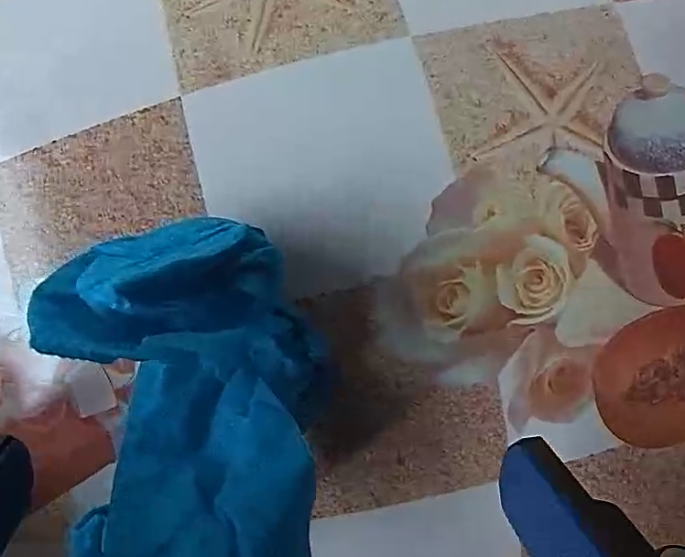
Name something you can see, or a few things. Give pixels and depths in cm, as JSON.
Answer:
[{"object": "crumpled blue cloth", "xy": [194, 439], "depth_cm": 10.5}, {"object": "checked tablecloth", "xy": [304, 164], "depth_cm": 14.7}]

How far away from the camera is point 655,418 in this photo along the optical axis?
14.5cm

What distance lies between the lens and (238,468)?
0.345ft

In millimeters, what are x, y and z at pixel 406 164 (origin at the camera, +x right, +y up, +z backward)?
(17, 30, -146)

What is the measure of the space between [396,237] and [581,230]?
0.052 meters

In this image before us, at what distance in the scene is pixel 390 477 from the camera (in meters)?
0.149

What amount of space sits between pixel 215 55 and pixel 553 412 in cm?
13.6

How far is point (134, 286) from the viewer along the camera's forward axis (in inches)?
4.31

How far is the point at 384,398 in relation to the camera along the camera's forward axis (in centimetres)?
14.9

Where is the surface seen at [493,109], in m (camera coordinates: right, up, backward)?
(0.042, 0.045, -0.145)

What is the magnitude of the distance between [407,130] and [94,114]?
8.9 cm

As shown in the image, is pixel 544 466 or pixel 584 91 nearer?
pixel 544 466

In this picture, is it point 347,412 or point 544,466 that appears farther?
point 347,412

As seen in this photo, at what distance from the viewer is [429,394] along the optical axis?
14.8 centimetres

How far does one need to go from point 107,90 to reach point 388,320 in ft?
0.338

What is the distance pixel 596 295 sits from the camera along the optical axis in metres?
0.145

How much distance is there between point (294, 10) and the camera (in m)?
0.145
